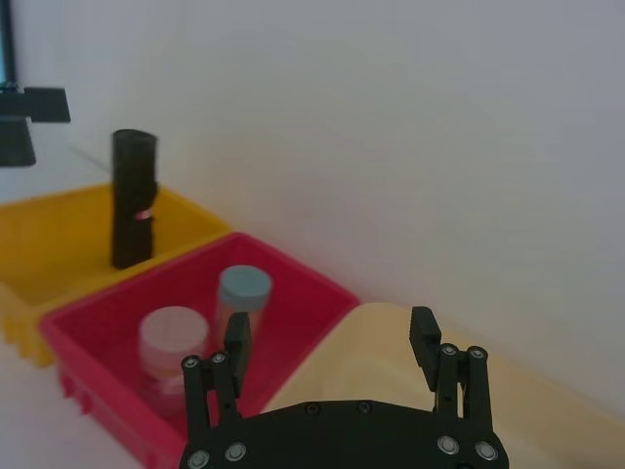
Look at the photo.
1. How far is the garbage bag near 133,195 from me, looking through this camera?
Roughly 414 millimeters from the viewpoint.
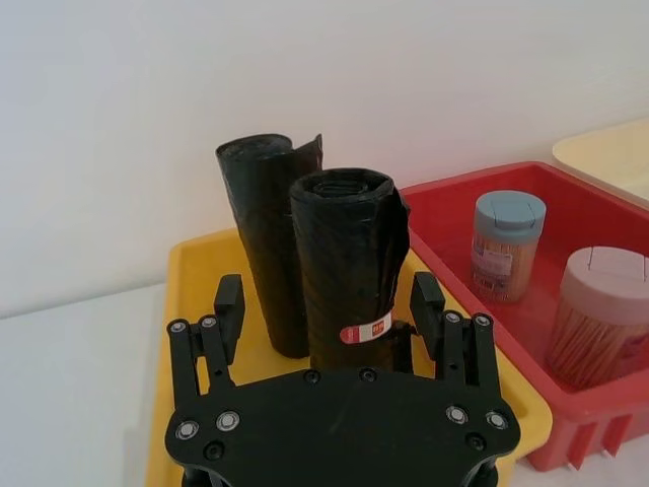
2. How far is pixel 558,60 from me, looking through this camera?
Roughly 444 millimeters from the viewpoint.
